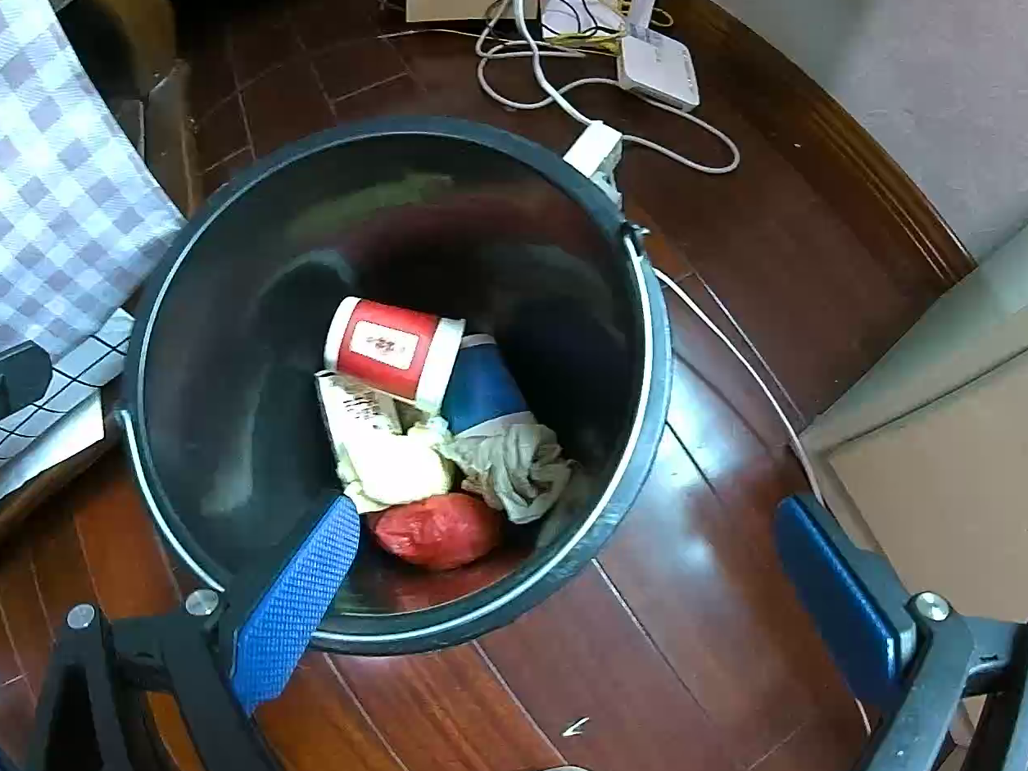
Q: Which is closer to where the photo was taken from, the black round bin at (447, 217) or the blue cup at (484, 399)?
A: The black round bin
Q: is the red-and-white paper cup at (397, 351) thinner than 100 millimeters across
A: Yes
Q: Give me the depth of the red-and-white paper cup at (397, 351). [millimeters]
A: Approx. 292 millimeters
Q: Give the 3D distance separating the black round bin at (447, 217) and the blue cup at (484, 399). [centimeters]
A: Approx. 12.5 centimeters
